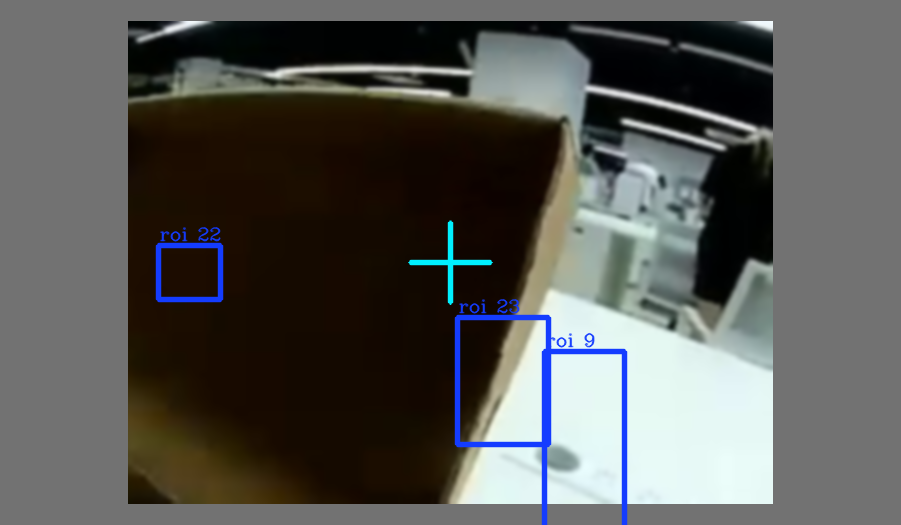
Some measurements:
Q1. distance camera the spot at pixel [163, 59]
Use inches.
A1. 219.4 inches

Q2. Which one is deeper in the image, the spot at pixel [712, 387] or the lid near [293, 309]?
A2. the spot at pixel [712, 387]

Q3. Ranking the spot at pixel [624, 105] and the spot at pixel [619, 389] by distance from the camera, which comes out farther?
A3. the spot at pixel [624, 105]

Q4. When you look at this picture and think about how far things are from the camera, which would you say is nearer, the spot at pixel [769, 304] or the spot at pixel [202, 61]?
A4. the spot at pixel [769, 304]

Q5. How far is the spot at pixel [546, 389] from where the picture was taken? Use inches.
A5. 21.5 inches

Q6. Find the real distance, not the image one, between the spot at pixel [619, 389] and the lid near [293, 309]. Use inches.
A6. 20.1 inches

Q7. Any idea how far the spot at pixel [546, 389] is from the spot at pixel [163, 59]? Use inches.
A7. 269.3 inches

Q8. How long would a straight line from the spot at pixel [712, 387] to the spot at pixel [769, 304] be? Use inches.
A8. 49.8 inches

